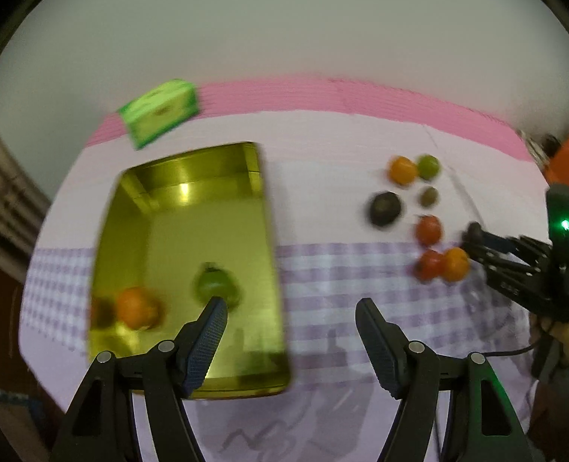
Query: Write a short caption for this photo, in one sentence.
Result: Robot grippers work at a table with a yellow-green tray and small, colourful round objects.
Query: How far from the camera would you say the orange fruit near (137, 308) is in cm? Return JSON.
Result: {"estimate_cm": 16.3}
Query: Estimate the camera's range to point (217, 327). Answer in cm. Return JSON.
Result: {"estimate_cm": 9.7}
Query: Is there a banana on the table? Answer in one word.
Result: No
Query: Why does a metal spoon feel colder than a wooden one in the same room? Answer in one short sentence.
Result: Metal conducts heat away from your hand faster than wood does.
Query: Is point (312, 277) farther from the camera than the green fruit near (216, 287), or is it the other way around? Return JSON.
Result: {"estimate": "point (312, 277)"}
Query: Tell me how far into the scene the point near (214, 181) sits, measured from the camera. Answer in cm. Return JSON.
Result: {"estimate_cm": 26.5}
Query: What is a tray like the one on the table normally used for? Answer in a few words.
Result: holding or carrying things
